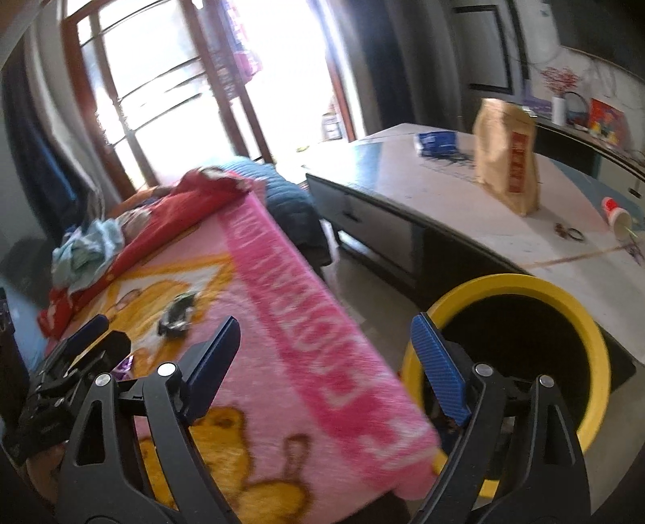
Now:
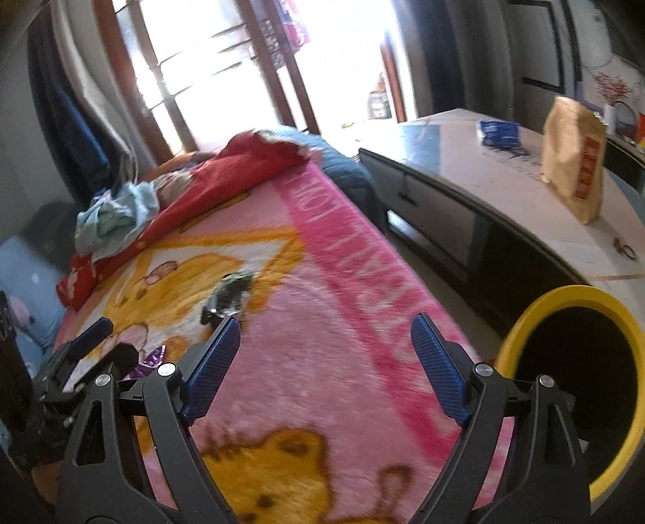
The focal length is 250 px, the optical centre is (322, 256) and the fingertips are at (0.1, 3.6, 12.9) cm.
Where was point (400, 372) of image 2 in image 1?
[299, 359]
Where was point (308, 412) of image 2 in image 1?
[232, 393]
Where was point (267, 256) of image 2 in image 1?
[208, 279]
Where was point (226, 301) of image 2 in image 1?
[175, 316]
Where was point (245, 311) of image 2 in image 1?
[190, 322]
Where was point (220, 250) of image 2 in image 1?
[173, 276]
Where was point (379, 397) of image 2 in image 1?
[282, 379]
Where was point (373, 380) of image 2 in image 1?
[278, 366]
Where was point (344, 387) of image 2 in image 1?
[257, 373]
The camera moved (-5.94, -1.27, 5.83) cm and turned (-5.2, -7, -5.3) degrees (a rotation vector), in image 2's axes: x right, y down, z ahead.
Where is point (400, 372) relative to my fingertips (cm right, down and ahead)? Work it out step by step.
Match in image 1: (299, 359)
Lens distortion: too large to triangulate
Depth by eye ~ 16.2 cm
Right of the camera ~ 5.7 cm
Down from the camera ~ 8.5 cm
Offset = (right, down, depth) - fingertips = (5.7, 8.5, 16.2) - (0.1, 3.6, 12.9) = (5.6, 4.9, 3.3) cm
Is that point where the fingertips would close? no
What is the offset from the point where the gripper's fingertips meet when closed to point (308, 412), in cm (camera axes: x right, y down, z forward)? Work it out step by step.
Match in image 1: (232, 393)
Lens distortion: significant, but it mostly cancels in the depth
Without the rotation = (232, 393) rotated by (5.2, 7, 5.3) degrees = (258, 354)
Shift in y = 354 - 412 = -58 px
Pixels from centre = 354 - 256 = 98 px
Depth = (focal length * move down - pixels from centre * move ahead) / shift = (250 * (-1.27) - 98 * 5.83) / (-58) = (-317.5 - 571.34) / (-58) = -888.84 / (-58) = 15.3 cm
Right of the camera ~ -1.0 cm
Down from the camera ~ 11.1 cm
Offset = (right, down, depth) - fingertips = (-1.0, 11.1, 15.3) - (0.1, 3.6, 12.9) = (-1.1, 7.5, 2.4) cm
Is that point where the fingertips would close? no
